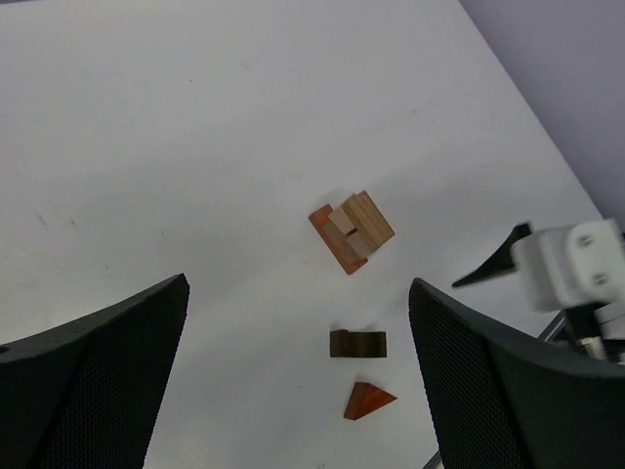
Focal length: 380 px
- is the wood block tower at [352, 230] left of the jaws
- No
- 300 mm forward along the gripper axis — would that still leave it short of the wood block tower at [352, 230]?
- No
